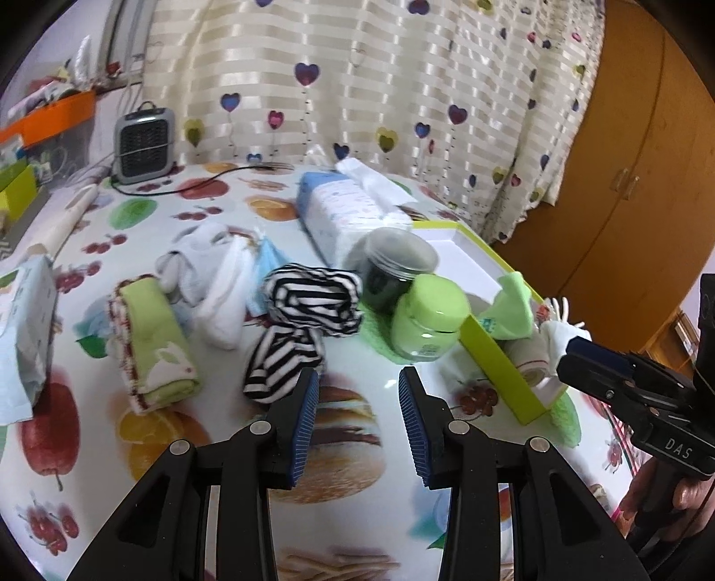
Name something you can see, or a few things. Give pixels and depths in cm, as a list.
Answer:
- dark jar (393, 268): 22.5 cm
- rolled green bunny towel (157, 344): 14.3 cm

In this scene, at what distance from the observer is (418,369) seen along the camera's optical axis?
0.742 ft

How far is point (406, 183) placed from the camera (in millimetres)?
571

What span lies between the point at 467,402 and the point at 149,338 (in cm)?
25.0

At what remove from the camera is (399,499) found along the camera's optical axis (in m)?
0.144

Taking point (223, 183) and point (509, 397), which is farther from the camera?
point (223, 183)

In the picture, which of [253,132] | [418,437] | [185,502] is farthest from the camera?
[253,132]

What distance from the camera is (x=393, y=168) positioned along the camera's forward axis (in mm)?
725

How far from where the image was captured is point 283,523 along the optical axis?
4.66 inches

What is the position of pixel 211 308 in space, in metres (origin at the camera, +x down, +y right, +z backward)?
(0.003, -0.099, -0.168)

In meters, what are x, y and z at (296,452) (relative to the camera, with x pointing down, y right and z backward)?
(0.044, -0.018, -0.072)

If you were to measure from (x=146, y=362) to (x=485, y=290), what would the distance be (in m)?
0.375

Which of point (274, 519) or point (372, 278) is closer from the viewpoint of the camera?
point (274, 519)

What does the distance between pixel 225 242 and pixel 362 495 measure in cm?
22.5

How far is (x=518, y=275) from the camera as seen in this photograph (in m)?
0.229

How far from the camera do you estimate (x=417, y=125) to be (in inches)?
23.80

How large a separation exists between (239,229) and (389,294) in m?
0.199

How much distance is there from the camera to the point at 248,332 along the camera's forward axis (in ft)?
0.685
